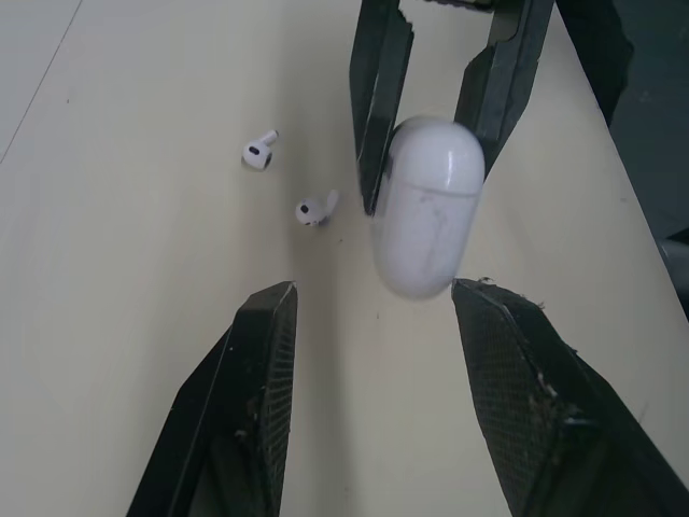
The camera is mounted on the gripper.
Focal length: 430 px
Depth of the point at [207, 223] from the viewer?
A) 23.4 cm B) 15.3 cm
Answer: A
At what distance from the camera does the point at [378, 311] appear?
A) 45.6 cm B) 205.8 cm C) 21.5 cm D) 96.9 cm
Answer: C
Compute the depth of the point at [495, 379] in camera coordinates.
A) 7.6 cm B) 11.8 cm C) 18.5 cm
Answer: A
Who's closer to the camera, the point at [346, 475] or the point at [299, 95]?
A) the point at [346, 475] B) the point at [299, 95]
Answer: A
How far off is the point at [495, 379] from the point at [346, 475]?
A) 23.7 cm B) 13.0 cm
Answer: B
